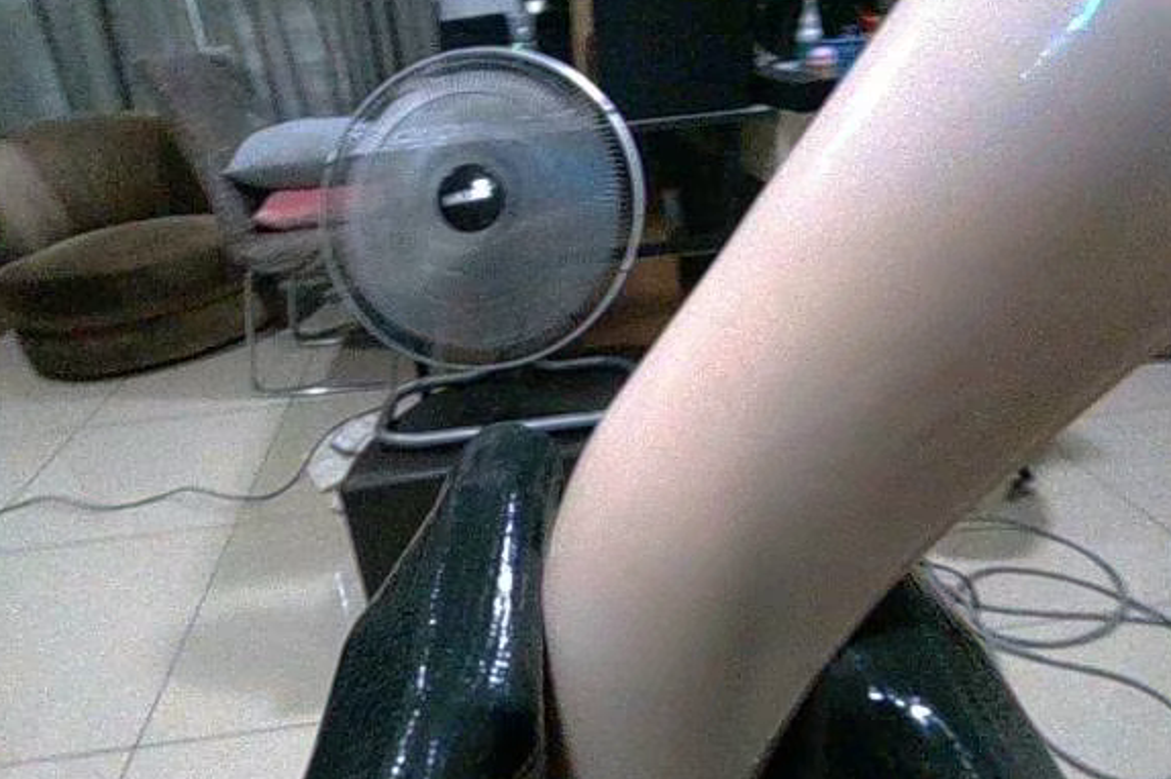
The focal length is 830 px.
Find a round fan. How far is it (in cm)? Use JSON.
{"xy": [484, 211], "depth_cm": 104.0}
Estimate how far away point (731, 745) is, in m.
0.062
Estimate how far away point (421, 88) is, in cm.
107.2
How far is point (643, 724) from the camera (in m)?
0.061
